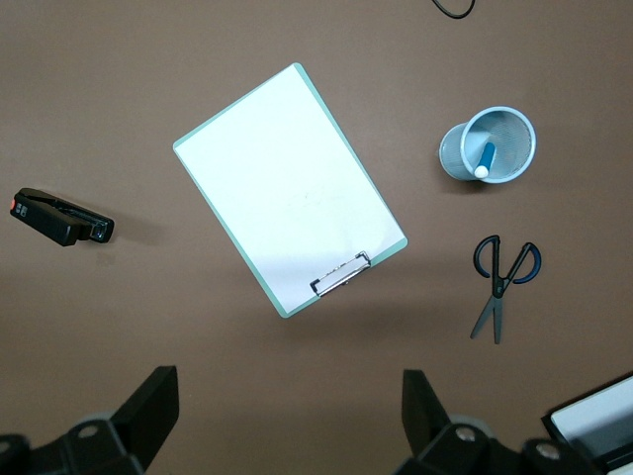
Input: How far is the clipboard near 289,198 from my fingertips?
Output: About 0.417 m
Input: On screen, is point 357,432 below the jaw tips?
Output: Yes
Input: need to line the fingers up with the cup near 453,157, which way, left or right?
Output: Right
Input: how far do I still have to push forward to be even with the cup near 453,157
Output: About 0.343 m
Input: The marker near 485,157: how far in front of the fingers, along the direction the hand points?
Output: About 0.322 m
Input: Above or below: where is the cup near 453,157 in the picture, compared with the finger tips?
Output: Above
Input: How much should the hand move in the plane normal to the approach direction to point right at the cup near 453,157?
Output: Right 0.187 m, up 0.126 m
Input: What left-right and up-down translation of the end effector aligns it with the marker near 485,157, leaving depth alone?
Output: Right 0.219 m, up 0.124 m
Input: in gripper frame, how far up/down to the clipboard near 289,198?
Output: Up 0.073 m
